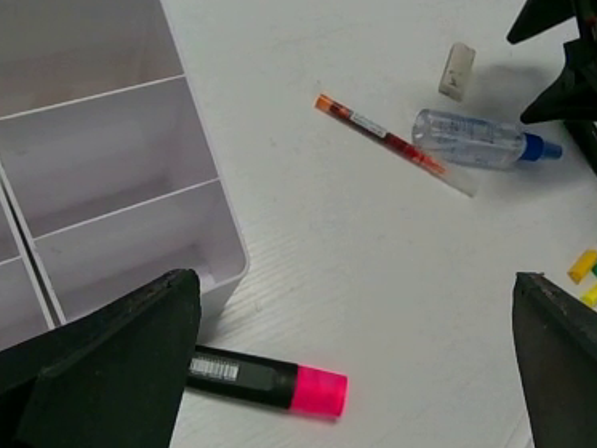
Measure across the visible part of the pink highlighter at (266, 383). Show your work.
True size ≈ 2.5 cm
Edge pixels: (262, 404), (272, 360)
Size in pixels = √((272 − 262)² + (404 − 360)²) = 45 px
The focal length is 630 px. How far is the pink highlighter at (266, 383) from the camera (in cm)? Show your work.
Depth = focal length × true size / size in pixels = 630 × 2.5 / 45 = 35.0 cm
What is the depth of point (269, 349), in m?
0.391
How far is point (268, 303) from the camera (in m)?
0.403
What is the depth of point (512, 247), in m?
0.492
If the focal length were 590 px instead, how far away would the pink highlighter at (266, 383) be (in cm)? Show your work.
Depth = focal length × true size / size in pixels = 590 × 2.5 / 45 = 32.8 cm
